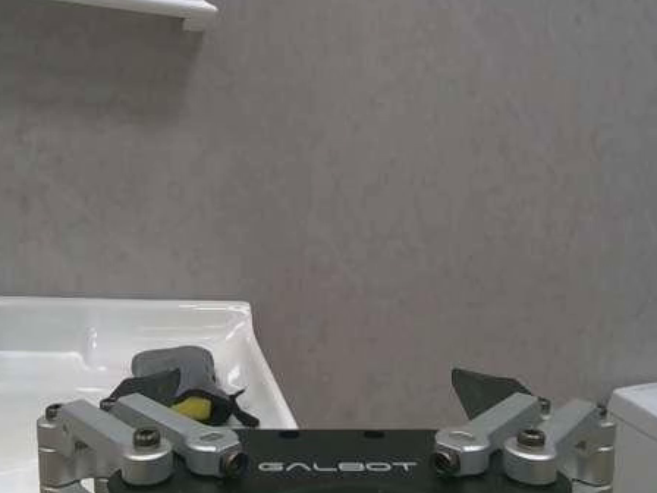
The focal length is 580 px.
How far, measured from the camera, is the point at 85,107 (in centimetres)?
71.4

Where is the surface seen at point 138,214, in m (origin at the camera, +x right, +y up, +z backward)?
(-0.258, 0.043, -0.763)

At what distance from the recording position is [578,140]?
95.0 centimetres

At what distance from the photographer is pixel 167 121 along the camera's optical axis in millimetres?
749

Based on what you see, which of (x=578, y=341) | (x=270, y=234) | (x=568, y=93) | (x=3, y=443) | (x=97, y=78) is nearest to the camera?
(x=3, y=443)

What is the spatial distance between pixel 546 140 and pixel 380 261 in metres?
0.33

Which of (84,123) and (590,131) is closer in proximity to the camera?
(84,123)

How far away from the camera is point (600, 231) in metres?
1.00

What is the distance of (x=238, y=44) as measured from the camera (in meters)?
0.76

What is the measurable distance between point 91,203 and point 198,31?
26.5 cm

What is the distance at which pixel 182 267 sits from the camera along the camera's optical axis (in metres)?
0.80

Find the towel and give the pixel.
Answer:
(188, 364)

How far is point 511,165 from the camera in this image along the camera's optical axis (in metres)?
0.92

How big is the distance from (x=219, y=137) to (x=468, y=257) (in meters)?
0.44

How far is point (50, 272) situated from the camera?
0.74 meters

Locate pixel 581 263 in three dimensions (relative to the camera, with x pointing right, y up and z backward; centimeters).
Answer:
(42.6, -2.9, -100.1)

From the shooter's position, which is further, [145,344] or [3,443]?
[145,344]

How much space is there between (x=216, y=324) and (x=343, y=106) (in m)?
0.36
